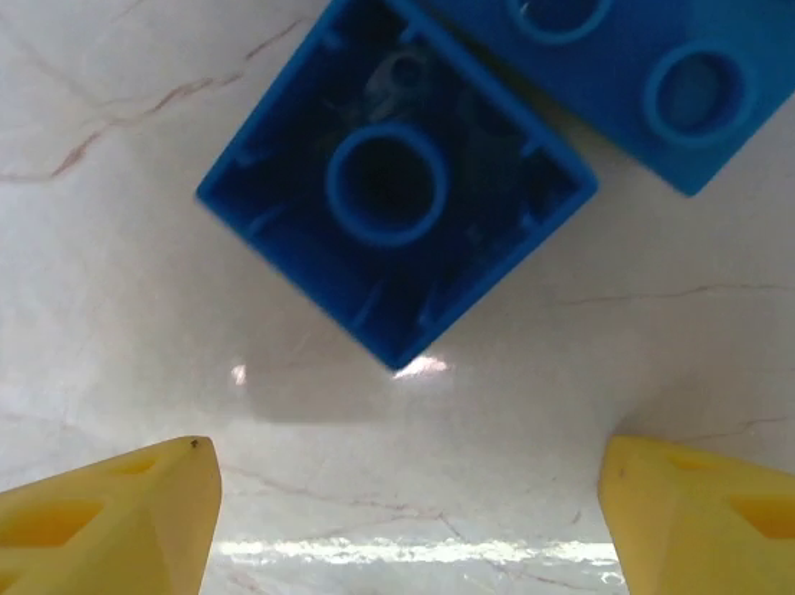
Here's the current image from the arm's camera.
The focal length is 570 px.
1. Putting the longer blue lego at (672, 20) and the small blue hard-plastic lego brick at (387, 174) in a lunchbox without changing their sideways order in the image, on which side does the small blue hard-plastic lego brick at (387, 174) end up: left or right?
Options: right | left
left
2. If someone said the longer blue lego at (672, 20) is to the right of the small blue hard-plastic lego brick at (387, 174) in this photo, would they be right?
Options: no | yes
yes
